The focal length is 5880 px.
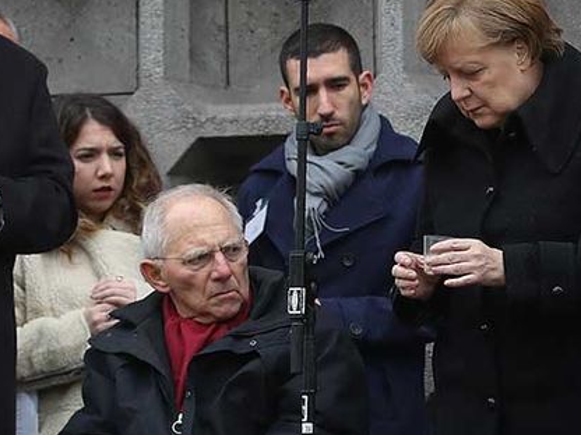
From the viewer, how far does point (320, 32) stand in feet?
48.2

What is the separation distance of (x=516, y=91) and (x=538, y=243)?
46 centimetres

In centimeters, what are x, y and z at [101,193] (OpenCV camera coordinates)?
(-49, -6, 1511)

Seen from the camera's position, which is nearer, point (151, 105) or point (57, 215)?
point (57, 215)

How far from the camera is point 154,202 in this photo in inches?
559

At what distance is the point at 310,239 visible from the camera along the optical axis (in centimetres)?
1434

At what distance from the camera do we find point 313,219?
1436 centimetres

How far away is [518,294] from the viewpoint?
1315 centimetres

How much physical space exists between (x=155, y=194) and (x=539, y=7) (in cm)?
194

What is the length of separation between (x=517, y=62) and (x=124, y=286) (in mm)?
1561

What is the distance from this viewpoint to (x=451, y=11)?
1351cm

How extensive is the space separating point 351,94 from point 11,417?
173 cm

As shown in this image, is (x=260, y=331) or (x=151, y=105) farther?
(x=151, y=105)

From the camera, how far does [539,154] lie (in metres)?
13.5

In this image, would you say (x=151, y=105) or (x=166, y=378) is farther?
(x=151, y=105)

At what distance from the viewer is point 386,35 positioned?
1593cm

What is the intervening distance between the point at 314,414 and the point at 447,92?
1923 mm

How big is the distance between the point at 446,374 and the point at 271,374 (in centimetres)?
41

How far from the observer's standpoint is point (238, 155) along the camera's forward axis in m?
16.5

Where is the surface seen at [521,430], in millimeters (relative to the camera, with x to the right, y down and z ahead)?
(529, 487, 13430)

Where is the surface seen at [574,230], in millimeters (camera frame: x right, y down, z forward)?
(651, 30, 13450)
